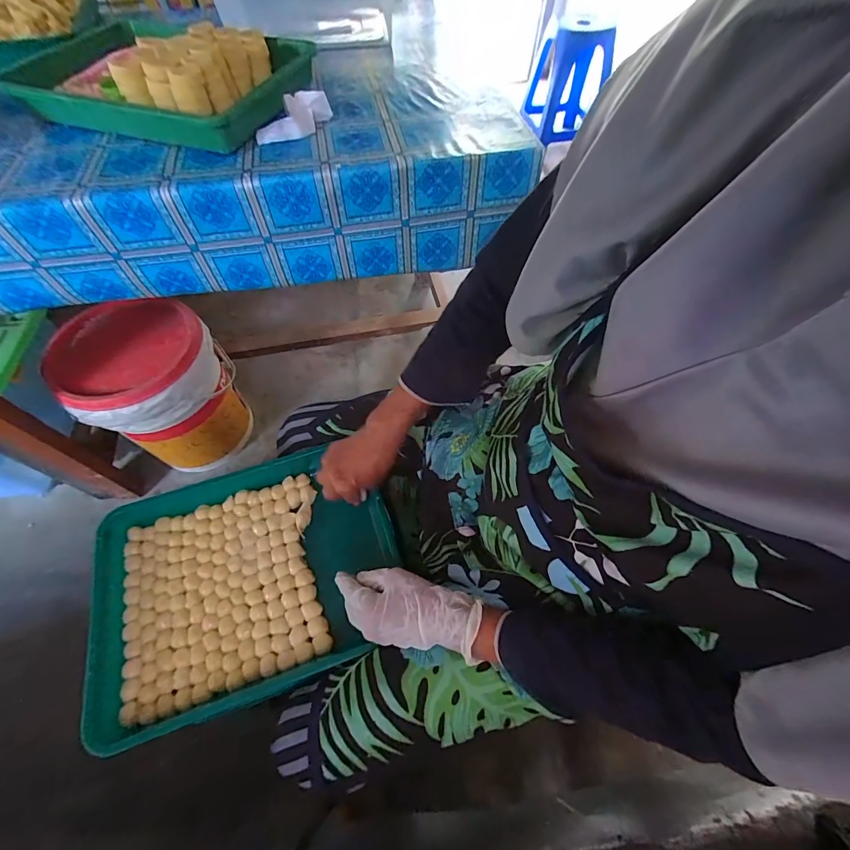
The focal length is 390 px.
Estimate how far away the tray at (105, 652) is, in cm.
48.6
